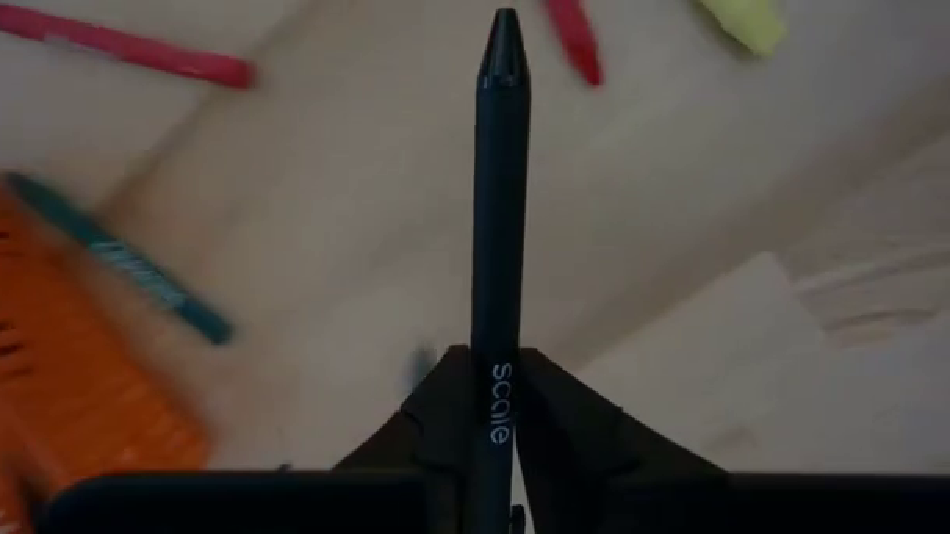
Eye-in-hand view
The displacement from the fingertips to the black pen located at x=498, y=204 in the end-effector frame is 2 mm left, 39 mm up and 12 mm back.
